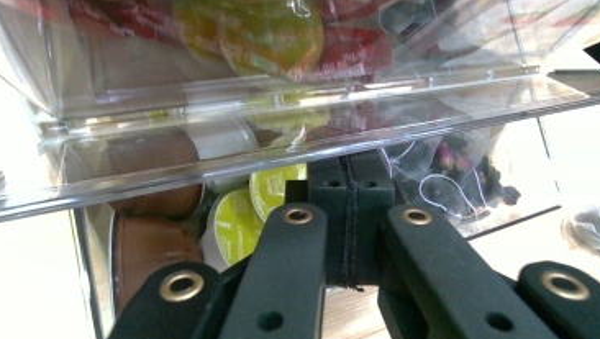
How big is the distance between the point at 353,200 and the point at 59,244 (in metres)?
0.218

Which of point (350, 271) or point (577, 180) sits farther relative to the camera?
point (577, 180)

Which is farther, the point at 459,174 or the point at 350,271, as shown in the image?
the point at 459,174

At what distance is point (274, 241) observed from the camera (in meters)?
0.070

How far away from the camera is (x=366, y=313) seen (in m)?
0.234

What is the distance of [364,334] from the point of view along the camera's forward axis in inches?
8.90

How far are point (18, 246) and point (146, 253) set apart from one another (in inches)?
5.15

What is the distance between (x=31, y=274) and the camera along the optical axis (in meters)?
0.214

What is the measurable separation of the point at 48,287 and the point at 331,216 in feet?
0.676

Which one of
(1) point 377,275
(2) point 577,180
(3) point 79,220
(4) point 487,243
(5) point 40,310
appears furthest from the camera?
(2) point 577,180

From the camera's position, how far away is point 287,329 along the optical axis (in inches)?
1.95

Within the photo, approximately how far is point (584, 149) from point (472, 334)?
0.436m

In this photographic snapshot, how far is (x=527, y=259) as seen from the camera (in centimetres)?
28.0

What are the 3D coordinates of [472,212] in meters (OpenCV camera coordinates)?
(0.109, 0.027, 0.221)

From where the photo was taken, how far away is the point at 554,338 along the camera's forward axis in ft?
0.149

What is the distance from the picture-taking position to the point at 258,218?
17.7cm

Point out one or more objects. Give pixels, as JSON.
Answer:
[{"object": "clear drawer lip", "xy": [212, 162]}]

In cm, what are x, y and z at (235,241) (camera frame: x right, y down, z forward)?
(-2.9, 3.2, 16.1)
